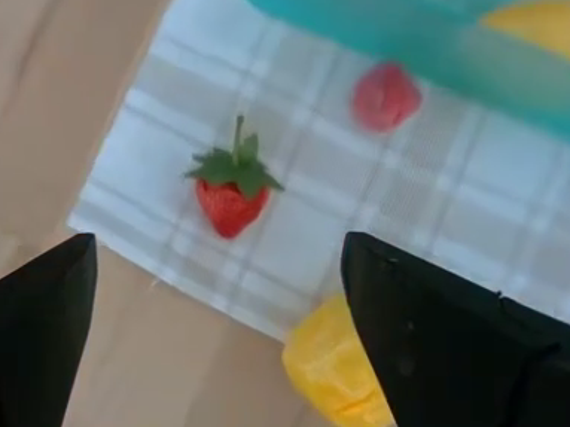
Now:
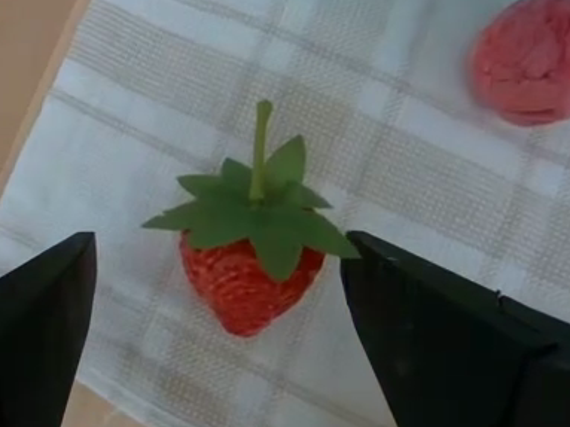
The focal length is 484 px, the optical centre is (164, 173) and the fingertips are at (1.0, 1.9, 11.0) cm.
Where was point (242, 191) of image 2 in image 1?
[227, 161]
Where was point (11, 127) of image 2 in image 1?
[99, 122]
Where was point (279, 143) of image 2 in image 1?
[246, 136]
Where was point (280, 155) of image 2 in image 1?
[247, 143]
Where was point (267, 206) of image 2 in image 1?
[241, 169]
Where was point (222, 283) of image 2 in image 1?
[218, 208]
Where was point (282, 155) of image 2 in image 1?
[247, 143]
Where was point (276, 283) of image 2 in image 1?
[246, 207]
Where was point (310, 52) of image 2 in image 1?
[267, 89]
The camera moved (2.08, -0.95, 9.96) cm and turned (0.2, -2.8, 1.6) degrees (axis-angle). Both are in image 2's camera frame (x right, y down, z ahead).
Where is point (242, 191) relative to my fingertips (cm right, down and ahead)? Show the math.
Match in image 1: (227, 161)
Lens distortion: small
Without the rotation = (227, 161) rotated by (-0.2, 2.8, -1.6) degrees = (251, 161)
Disparity in y = 161 − 191 = -30 px
Pixels from centre = 161 − 173 = -12 px
Depth = (focal length × move down − pixels from centre × move ahead) ÷ disparity = (484 × (-0.95) − (-12) × 9.96) ÷ (-30) = (-459.8 − (-119.52)) ÷ (-30) = -340.28 ÷ (-30) = 11.3 cm
Right of the camera = (x − centre x) × depth ÷ focal length = (242 − 164) × 11.3 ÷ 484 = 1.8 cm
Down from the camera = (y − centre y) × depth ÷ focal length = (191 − 173) × 11.3 ÷ 484 = 0.4 cm
From the fingertips = (right, down, depth) − fingertips = (1.8, 0.4, 11.3) − (1.0, 1.9, 11.0) = (0.8, -1.5, 0.3) cm
Would the fingertips close on that exact spot? maybe
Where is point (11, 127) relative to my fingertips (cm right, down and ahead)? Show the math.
Match in image 1: (99, 122)
Lens distortion: small
Without the rotation = (99, 122) rotated by (-0.2, 2.8, -1.6) degrees = (122, 125)
Disparity in x = 122 − 11 = 111 px
Pixels from centre = 122 − 164 = -42 px
Depth = (focal length × move right − pixels from centre × move ahead) ÷ disparity = (484 × 2.08 − (-42) × 9.96) ÷ 111 = (1006.72 − (-418.32)) ÷ 111 = 1425.04 ÷ 111 = 12.8 cm
Right of the camera = (x − centre x) × depth ÷ focal length = (11 − 164) × 12.8 ÷ 484 = -4.0 cm
Down from the camera = (y − centre y) × depth ÷ focal length = (127 − 173) × 12.8 ÷ 484 = -1.2 cm
From the fingertips = (right, down, depth) − fingertips = (-4.0, -1.2, 12.8) − (1.0, 1.9, 11.0) = (-5.0, -3.1, 1.8) cm
Would the fingertips close on that exact spot? no
